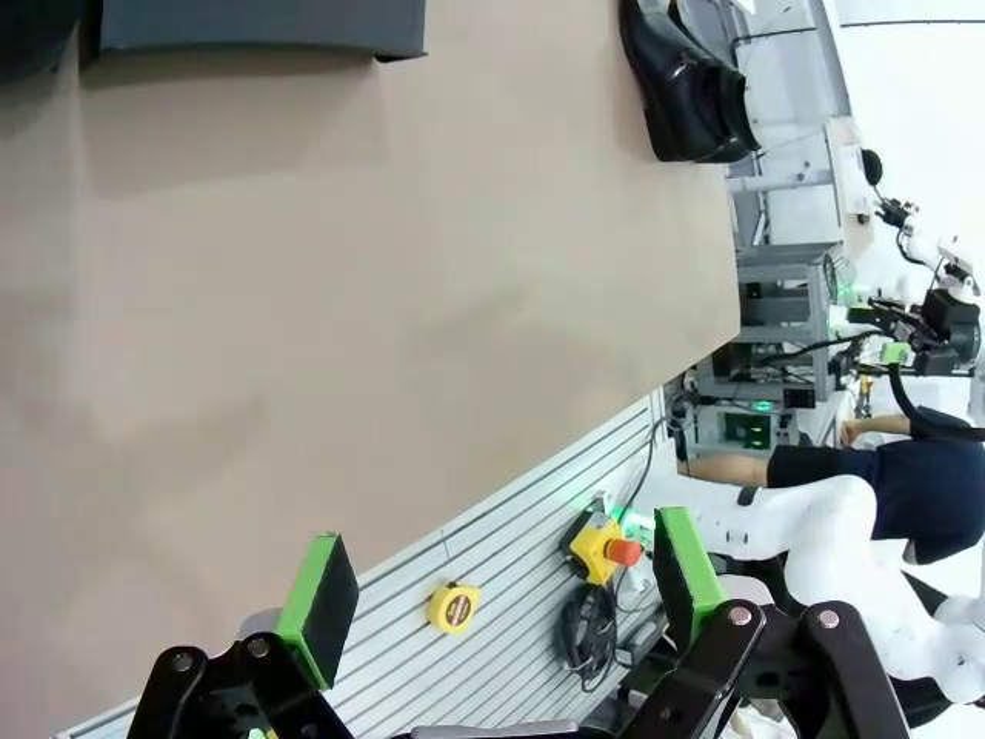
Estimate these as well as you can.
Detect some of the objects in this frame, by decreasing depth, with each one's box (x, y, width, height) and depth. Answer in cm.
coiled black cable: [557, 584, 60, 109], 81.8 cm
black leather shoe: [668, 0, 94, 152], 63.1 cm
yellow tape measure: [428, 582, 52, 52], 62.2 cm
black leather shoe: [619, 0, 132, 163], 60.7 cm

